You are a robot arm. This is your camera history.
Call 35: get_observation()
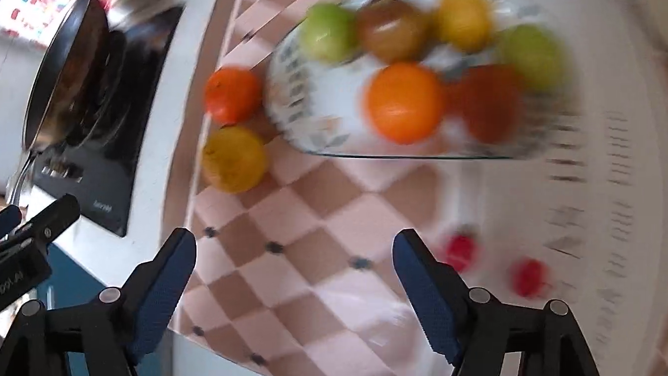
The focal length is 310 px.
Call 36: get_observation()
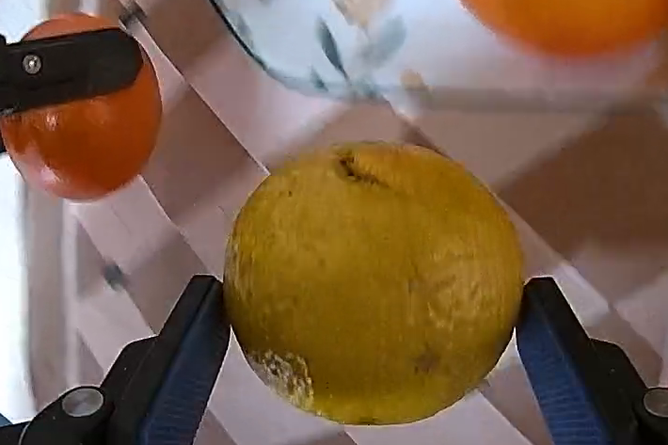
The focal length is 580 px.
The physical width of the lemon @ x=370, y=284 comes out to 2 in.
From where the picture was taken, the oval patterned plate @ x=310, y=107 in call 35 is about 11 in away.
